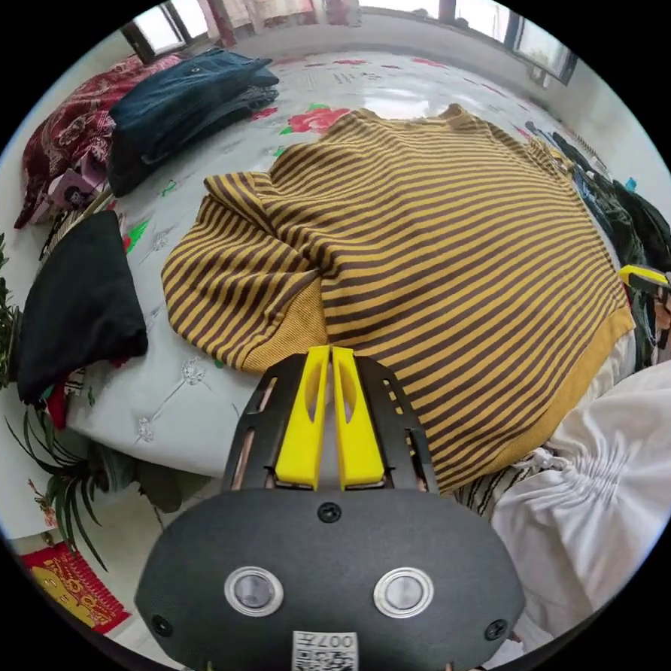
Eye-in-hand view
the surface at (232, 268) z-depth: 16.0 cm
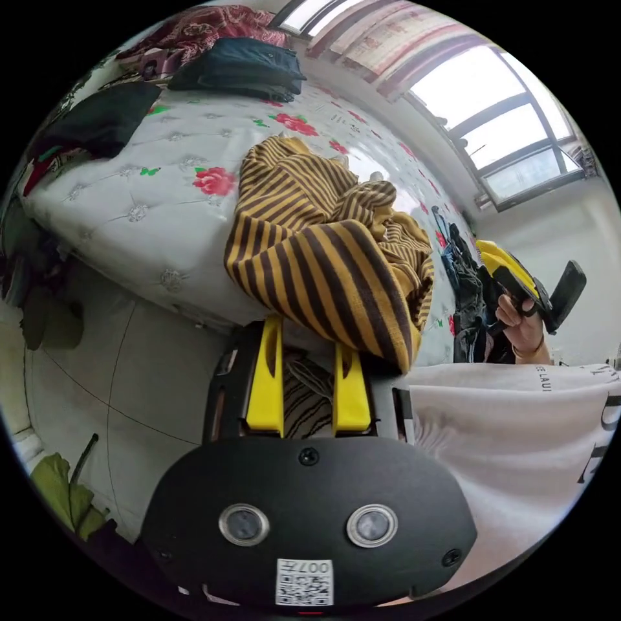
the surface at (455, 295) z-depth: 54.6 cm
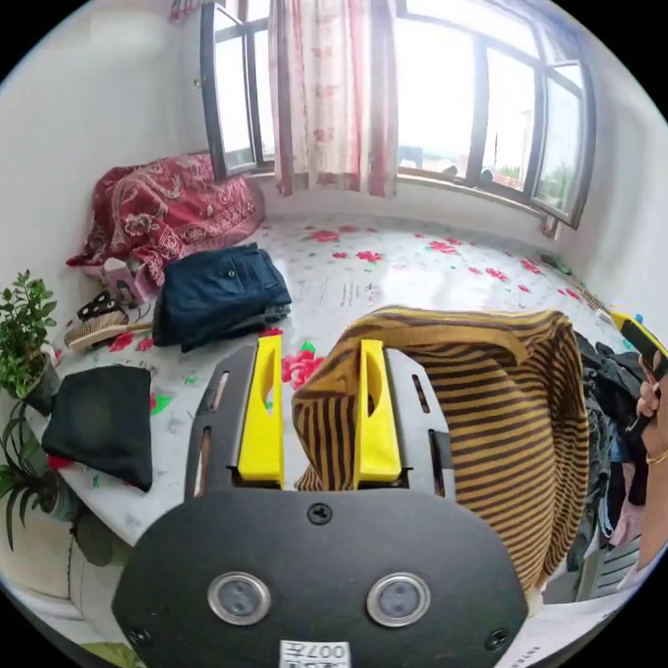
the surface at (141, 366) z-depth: 51.2 cm
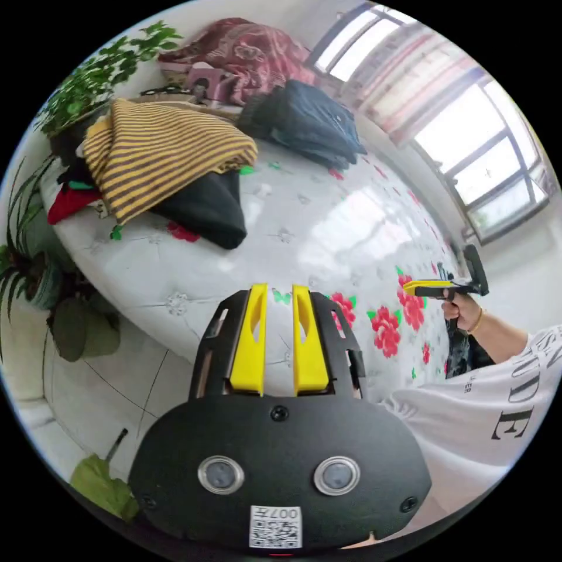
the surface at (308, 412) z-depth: 4.6 cm
